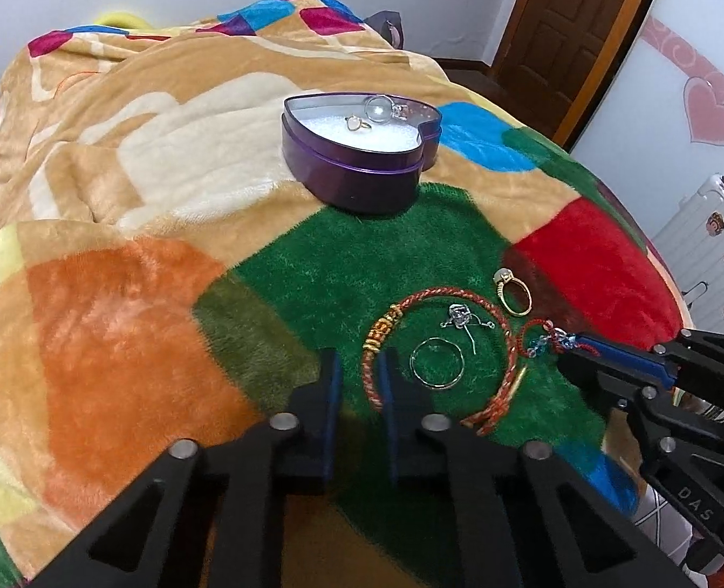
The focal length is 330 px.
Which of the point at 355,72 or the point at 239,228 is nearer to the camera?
the point at 239,228

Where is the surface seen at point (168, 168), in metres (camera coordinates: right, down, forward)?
(-0.124, -0.078, 0.174)

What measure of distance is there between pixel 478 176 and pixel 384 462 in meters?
0.18

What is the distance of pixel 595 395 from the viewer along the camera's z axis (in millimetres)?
124

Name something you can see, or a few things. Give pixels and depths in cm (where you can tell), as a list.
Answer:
- silver hoop (437, 363)
- silver earring (460, 318): 13.8 cm
- wooden door (571, 9)
- bright patchwork blanket (144, 306): 11.3 cm
- gold ring (514, 292)
- white suitcase (722, 246)

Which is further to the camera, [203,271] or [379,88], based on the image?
[379,88]

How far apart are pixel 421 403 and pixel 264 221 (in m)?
0.11

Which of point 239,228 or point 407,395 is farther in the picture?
point 239,228

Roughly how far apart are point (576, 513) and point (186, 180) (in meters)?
0.23

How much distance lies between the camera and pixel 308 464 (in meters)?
0.07

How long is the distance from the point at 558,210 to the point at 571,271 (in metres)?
0.05

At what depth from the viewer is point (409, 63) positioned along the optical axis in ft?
1.44

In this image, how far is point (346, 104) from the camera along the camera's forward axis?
19.6 centimetres

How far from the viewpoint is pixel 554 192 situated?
0.653 feet

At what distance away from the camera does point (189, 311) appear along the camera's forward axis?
11.8 cm

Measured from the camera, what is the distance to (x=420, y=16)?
1.27 meters

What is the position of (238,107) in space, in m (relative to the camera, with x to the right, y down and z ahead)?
(-0.098, -0.145, 0.218)

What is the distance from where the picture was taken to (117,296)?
11.4cm
